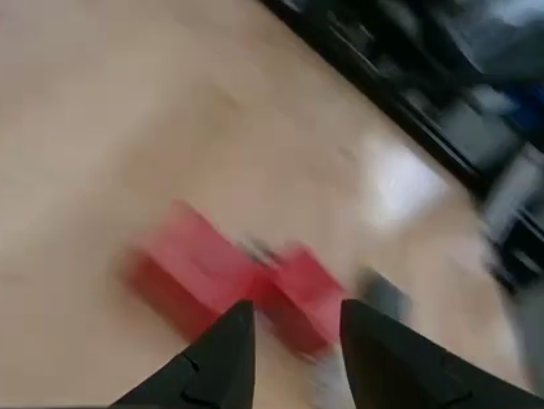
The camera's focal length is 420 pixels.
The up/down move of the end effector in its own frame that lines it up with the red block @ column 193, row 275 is 2.6 cm down.
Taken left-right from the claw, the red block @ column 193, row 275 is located 3.9 cm to the left.
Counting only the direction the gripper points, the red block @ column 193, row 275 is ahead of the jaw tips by 8.0 cm.
